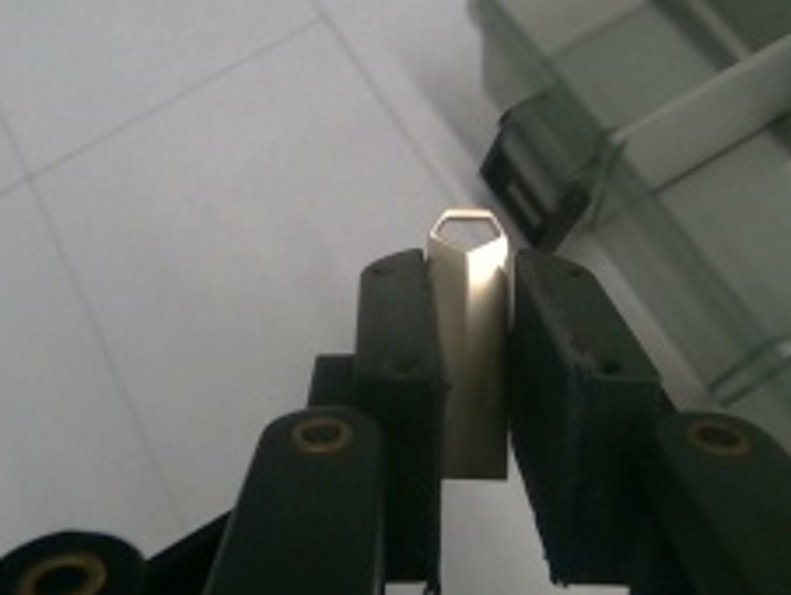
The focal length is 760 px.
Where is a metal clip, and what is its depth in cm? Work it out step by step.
Position in the image: (467, 334)
Opposite edges: (467, 211), (467, 477)
Span in pixels = 477 − 211 = 266 px
Physical span ≈ 3.3 cm
Distance from the camera = focal length × physical span ÷ span in pixels = 760 × 3.3 ÷ 266 = 9.4 cm
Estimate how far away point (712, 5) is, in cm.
19.6
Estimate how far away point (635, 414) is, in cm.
7.1
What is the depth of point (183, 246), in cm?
19.3
